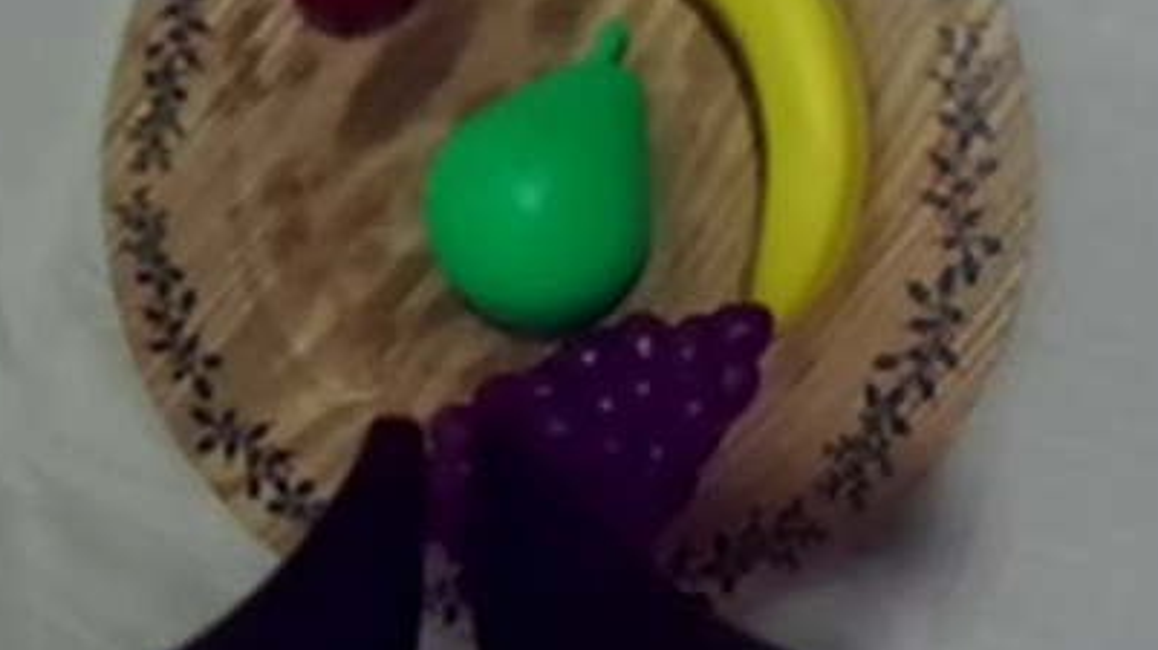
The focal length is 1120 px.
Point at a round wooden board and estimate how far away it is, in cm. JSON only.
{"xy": [307, 333], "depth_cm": 39.8}
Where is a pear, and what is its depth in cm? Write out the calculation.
Pixel: (535, 183)
Edges: (445, 276), (644, 142)
Size in pixels = √((644 − 445)² + (276 − 142)²) = 240 px
True size ≈ 7.1 cm
Depth = focal length × true size ÷ size in pixels = 1120 × 7.1 ÷ 240 = 33.1 cm
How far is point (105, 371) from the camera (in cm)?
43.0
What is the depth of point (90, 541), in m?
0.428
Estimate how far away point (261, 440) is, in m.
0.396
